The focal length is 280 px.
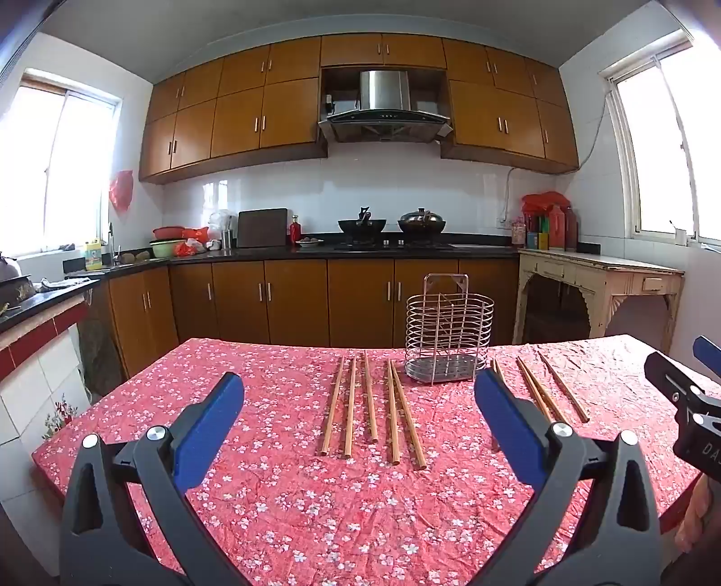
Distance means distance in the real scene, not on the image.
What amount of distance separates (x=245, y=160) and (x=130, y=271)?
117.8 cm

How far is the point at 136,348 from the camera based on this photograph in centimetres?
125.2

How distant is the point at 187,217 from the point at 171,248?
1.452ft

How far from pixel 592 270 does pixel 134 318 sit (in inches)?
90.65

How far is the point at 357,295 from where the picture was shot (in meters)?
1.588

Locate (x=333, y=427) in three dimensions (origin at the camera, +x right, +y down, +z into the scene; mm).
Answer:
(-34, 171, 325)

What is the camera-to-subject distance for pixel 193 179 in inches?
79.82

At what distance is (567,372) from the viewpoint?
1.345 ft

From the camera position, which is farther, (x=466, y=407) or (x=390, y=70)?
(x=390, y=70)

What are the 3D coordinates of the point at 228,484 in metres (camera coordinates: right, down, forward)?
(-0.134, 0.195, 0.211)

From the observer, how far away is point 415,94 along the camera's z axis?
5.968ft

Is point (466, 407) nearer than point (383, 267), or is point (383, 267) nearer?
point (466, 407)

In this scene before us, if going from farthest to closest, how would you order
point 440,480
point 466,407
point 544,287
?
point 544,287
point 466,407
point 440,480

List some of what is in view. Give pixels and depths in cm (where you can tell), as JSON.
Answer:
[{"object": "red flowered tablecloth", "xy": [316, 519], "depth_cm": 18.5}, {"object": "pale side table", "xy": [600, 280]}, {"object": "empty wire utensil holder", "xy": [449, 329]}]

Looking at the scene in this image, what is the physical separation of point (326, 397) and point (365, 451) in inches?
5.07

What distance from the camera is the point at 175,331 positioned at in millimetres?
1672

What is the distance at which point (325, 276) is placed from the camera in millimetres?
1572

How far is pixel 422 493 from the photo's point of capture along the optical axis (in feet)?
0.699
